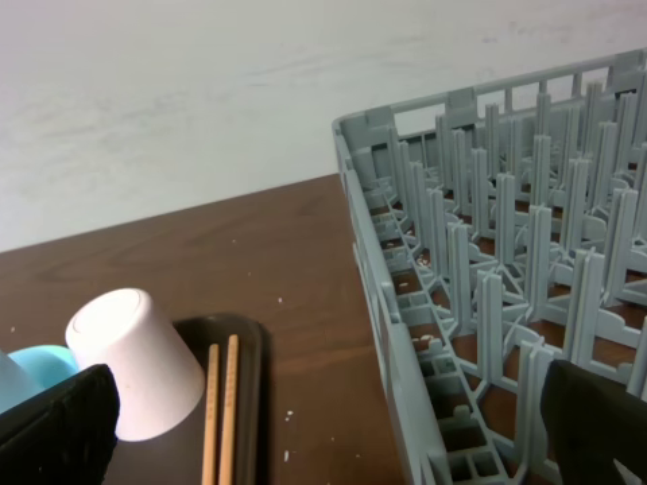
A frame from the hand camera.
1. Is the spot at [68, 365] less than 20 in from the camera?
Yep.
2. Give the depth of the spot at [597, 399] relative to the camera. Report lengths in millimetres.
About 78 mm.
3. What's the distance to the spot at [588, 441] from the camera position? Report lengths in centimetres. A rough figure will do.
About 8 cm.
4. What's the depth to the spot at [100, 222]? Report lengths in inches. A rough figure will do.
About 24 in.
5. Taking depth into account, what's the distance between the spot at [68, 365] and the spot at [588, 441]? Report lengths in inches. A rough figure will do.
About 13 in.
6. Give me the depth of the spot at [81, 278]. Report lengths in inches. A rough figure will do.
About 20 in.
